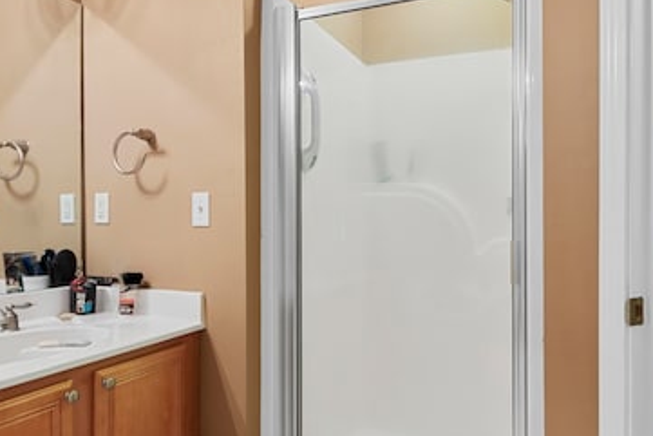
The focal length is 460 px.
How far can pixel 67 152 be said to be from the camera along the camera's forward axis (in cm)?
199

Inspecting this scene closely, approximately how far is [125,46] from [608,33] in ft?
5.63

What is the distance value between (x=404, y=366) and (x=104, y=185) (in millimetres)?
1430

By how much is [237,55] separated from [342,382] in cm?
133

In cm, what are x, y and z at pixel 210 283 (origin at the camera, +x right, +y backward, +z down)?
(-41, -174, 24)

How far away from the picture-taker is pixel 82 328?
1.69m

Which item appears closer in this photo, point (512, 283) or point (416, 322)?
point (512, 283)

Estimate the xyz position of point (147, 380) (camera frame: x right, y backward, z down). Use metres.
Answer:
(-0.56, -1.53, 0.52)

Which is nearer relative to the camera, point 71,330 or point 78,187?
point 71,330

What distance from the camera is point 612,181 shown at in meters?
0.97

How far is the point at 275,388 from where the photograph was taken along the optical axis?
1735 millimetres

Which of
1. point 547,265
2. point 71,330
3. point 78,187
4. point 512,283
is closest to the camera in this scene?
point 547,265

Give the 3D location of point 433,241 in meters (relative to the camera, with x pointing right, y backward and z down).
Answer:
(0.42, -1.76, 0.09)

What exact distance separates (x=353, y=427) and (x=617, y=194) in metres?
1.39

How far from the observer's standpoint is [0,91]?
1.84 m

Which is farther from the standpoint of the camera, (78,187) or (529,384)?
(78,187)

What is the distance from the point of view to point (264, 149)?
5.74 feet

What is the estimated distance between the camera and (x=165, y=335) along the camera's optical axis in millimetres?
1570

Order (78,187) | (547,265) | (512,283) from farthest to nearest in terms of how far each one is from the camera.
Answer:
(78,187)
(512,283)
(547,265)

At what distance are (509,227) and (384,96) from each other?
2.48ft

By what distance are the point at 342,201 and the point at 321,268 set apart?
0.28 m

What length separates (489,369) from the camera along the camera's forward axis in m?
1.57

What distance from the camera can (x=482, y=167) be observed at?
159 centimetres
